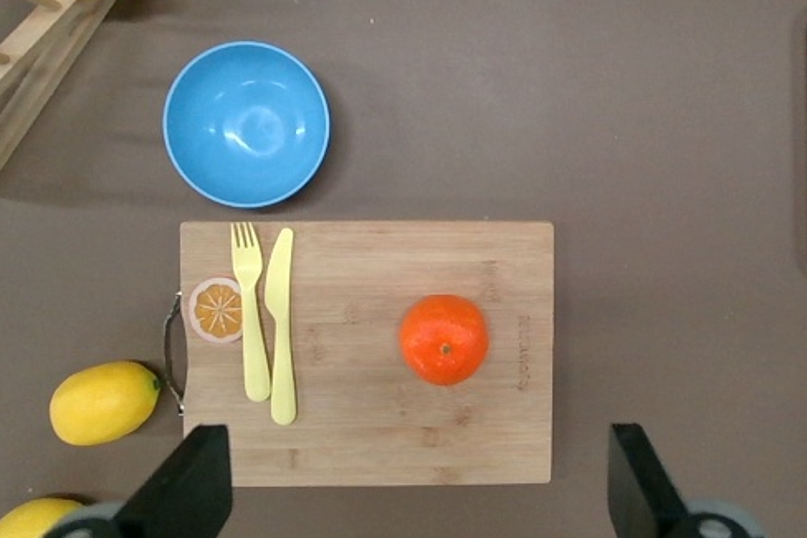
Pick whichever of the cutting board at pixel (374, 424) and the orange at pixel (444, 333) is closer to the fingertips.
=> orange
